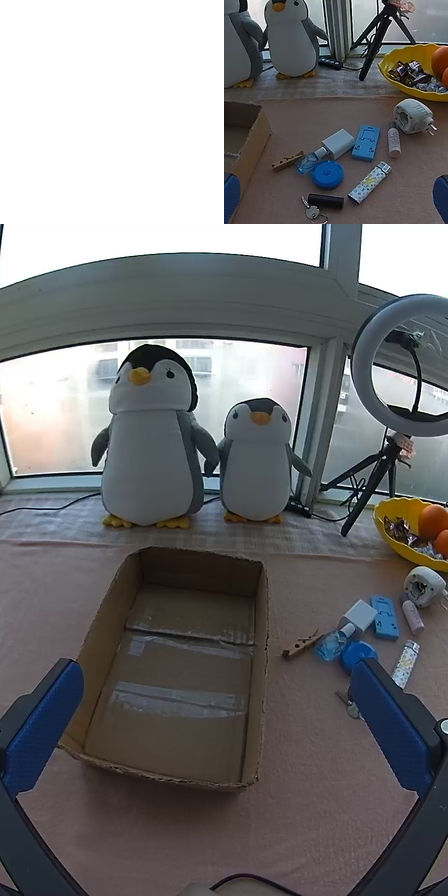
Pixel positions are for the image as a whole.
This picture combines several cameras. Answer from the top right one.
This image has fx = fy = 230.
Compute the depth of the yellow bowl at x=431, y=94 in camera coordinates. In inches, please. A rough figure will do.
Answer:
16
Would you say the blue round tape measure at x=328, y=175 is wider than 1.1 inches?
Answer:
yep
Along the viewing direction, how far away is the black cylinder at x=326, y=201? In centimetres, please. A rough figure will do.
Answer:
31
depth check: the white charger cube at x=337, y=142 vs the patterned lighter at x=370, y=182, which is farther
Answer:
white charger cube
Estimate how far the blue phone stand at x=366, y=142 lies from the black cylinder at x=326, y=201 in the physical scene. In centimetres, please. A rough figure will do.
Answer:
13
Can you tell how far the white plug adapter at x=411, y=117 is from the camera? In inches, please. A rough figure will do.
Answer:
15
